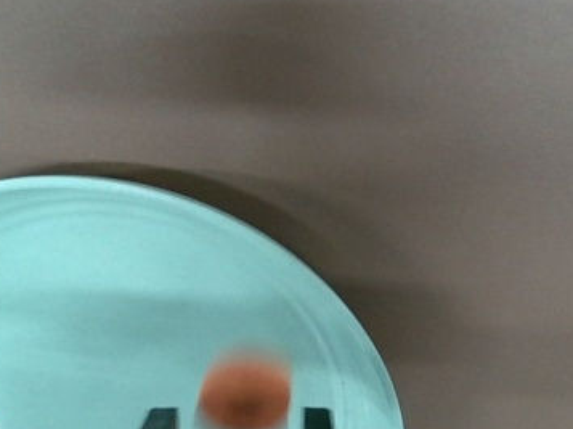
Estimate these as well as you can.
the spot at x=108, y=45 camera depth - 7 inches
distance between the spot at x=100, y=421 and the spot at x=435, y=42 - 7 inches
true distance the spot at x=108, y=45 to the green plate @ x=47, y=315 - 4 inches
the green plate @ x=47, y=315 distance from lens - 8 inches
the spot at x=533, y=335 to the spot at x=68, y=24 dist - 7 inches
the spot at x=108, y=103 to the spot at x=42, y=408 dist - 5 inches
